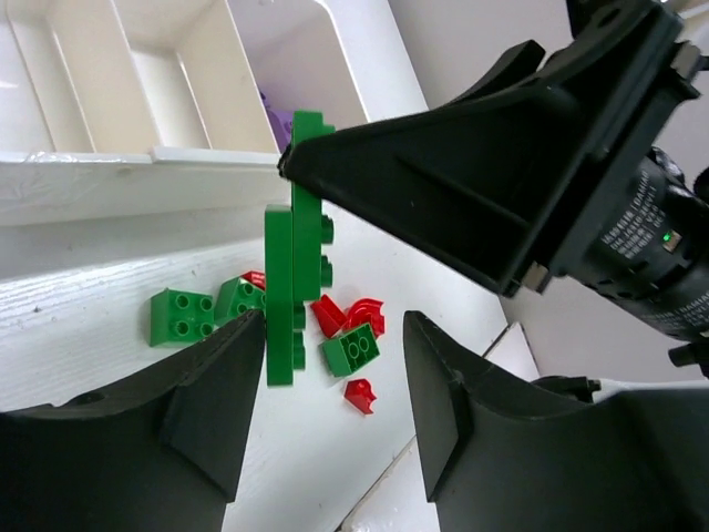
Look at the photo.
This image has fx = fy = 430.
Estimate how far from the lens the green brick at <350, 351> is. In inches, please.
14.7 in
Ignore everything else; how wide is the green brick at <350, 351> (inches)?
1.3 in
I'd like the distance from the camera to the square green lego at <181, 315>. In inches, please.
10.1 in
